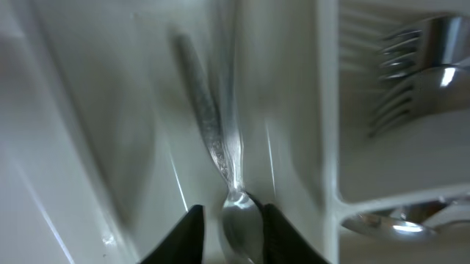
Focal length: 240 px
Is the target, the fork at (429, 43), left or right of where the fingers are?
Looks like right.
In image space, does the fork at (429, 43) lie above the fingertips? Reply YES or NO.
YES.
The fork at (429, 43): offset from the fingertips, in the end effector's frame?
Move the gripper 9.4 cm right, 6.1 cm up and 5.0 cm forward.
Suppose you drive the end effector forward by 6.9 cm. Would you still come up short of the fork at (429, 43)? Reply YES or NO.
NO
